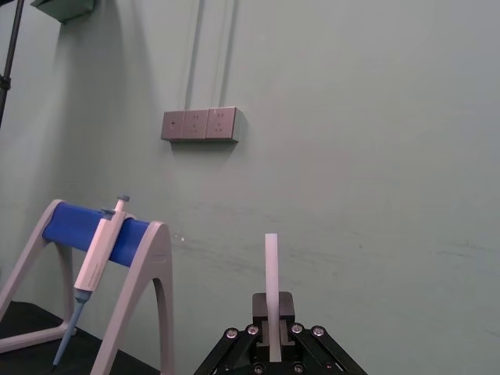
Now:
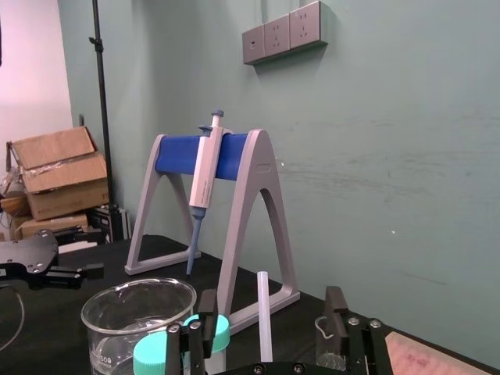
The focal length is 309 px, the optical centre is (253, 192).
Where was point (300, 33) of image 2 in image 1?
[216, 127]
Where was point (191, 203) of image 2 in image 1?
[77, 285]
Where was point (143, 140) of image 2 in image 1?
[34, 184]
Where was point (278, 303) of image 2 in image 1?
out of view
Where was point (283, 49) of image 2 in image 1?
[199, 137]
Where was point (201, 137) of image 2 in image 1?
[102, 219]
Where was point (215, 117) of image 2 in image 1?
[120, 201]
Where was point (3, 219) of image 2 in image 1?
out of view
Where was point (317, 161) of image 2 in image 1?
[215, 242]
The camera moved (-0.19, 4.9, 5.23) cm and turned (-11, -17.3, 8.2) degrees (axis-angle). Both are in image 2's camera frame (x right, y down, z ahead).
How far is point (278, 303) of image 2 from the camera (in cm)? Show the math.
Same point in image 1: out of view, so can't triangulate
Depth by eye ≈ 47.3 cm
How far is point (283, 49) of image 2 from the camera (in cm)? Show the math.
Same point in image 1: (199, 137)
Lens distortion: small
Corrected for the turn = (199, 137) rotated by (11, 17.3, -8.2) degrees = (281, 76)
Disparity in y = 76 − 49 = 27 px
Pixels from centre = 76 − 192 = -116 px
Depth = (focal length × move down − pixels from centre × move ahead) / disparity = (309 × 4.9 − (-116) × 5.23) / 27 = (1514.1 − (-606.68)) / 27 = 2120.78 / 27 = 78.5 cm
